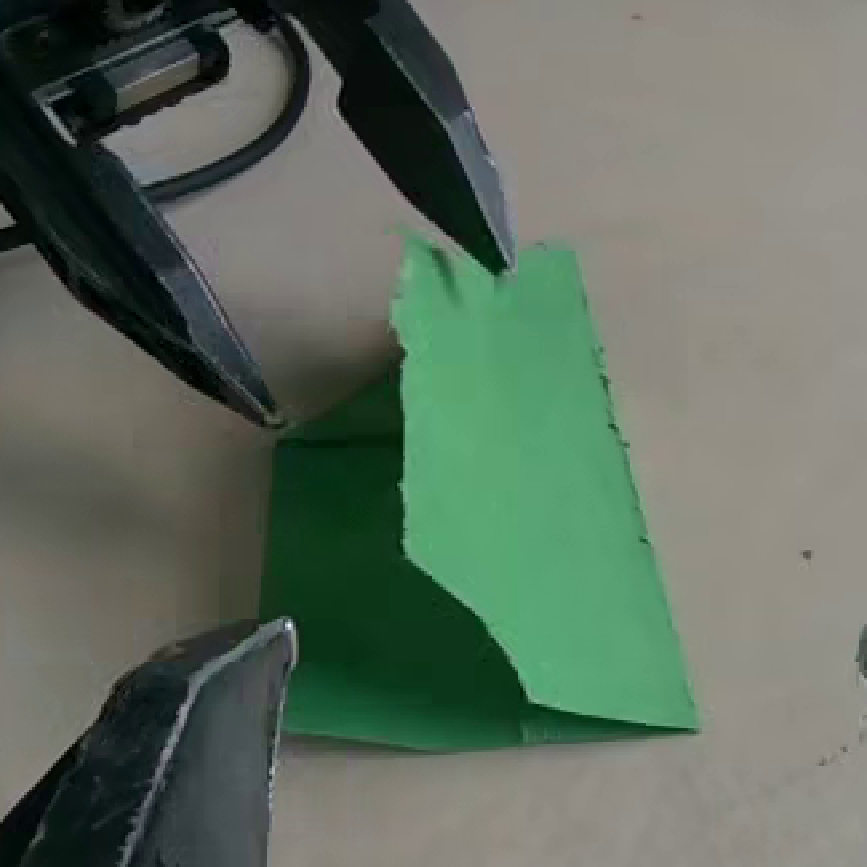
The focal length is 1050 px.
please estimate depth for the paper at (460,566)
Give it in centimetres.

16.7 cm

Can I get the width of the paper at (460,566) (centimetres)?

7.4 cm

